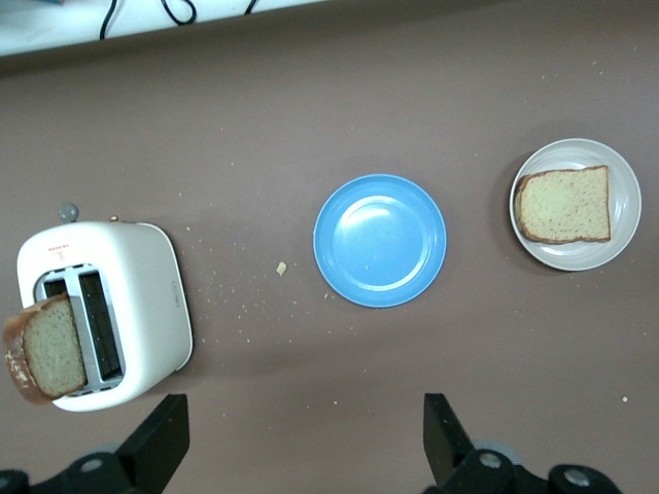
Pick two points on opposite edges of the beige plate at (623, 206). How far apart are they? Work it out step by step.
True size ~ 20.3 cm
Opposite edges: (575, 138), (575, 271)
Apparent size = 271 - 138 = 133 px
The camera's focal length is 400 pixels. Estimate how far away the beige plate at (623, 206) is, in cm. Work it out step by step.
Depth = focal length * true size / apparent size = 400 * 20.3 / 133 = 61.1 cm
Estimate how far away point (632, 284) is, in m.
0.62
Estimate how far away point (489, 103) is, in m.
0.62
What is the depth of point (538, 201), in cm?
59.7
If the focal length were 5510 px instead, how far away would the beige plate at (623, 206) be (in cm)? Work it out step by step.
Depth = focal length * true size / apparent size = 5510 * 20.3 / 133 = 841.0 cm
